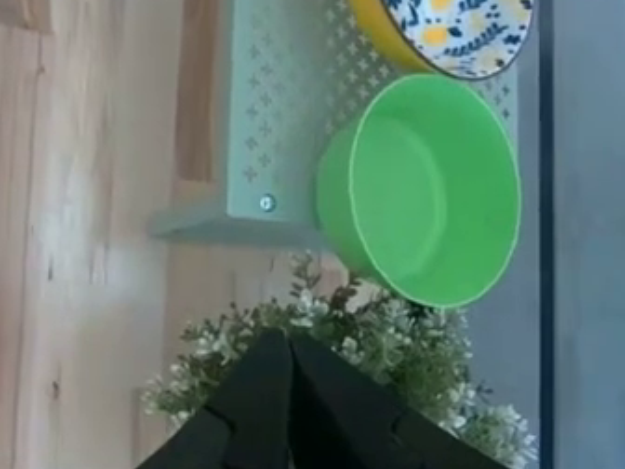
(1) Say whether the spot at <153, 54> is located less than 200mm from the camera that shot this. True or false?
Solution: false
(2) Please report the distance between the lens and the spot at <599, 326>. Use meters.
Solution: I'd say 2.153m.
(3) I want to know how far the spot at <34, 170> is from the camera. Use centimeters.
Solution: It's about 37.3cm away.
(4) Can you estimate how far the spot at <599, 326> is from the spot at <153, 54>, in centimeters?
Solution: Around 207.3cm, point to point.
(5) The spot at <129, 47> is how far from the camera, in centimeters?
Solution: Roughly 41.8cm from the viewpoint.
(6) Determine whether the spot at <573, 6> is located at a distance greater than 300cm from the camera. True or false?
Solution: false
